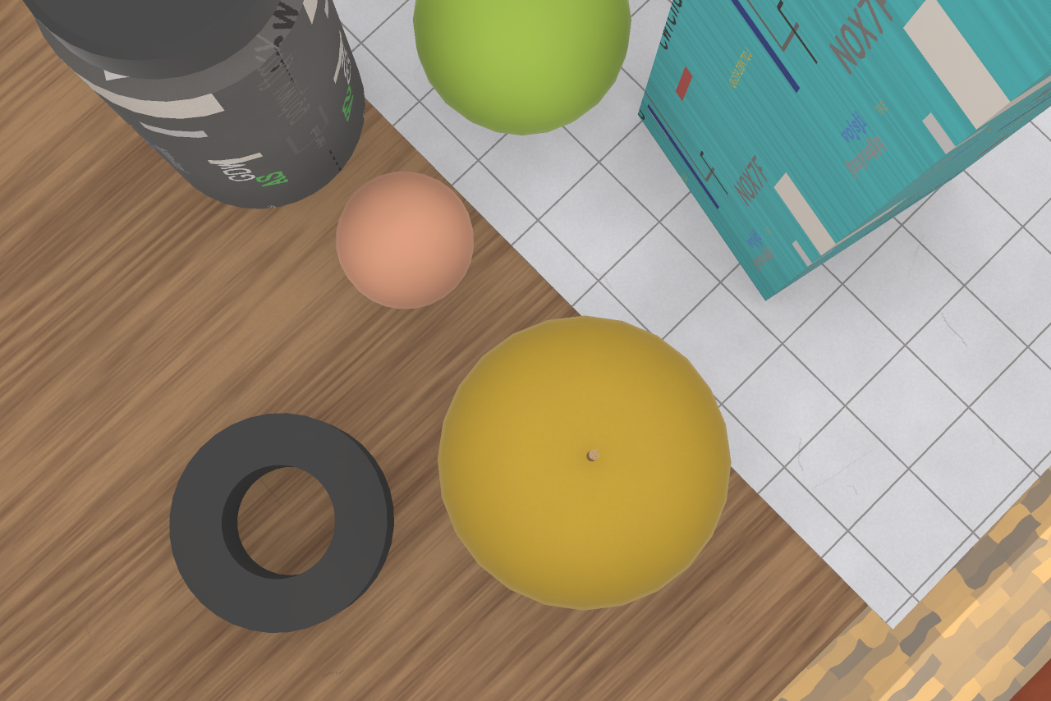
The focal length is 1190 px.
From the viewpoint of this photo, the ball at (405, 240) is 0.325 m away.
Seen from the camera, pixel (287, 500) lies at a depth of 0.355 m.
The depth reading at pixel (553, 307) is 0.362 m.
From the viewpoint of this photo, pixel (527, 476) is 0.286 m away.
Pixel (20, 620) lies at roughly 0.350 m from the camera.
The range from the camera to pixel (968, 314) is 0.362 m.
